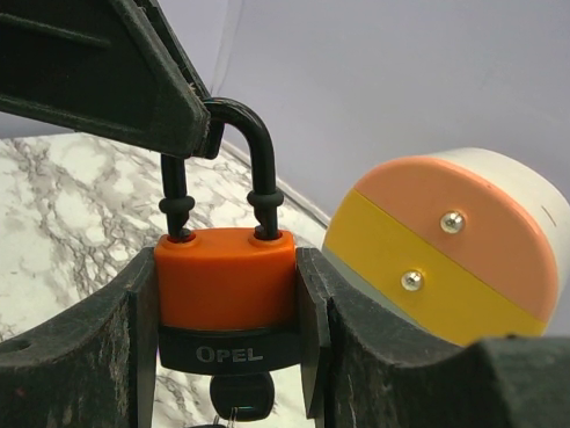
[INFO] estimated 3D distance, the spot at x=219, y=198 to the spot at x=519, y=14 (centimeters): 48.1
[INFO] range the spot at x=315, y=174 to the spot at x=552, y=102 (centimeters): 37.0
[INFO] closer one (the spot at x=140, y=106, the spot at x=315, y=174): spot at x=140, y=106
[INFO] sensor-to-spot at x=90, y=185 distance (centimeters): 63.3
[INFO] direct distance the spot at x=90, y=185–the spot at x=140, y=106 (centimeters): 56.9
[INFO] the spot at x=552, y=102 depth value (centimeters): 57.4
